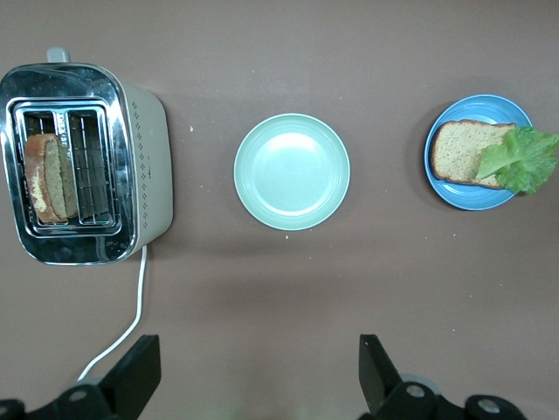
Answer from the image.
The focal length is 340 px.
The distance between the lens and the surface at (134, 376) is 0.124 m.
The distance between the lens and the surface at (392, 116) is 0.590 m.
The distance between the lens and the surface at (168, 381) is 0.660 m.
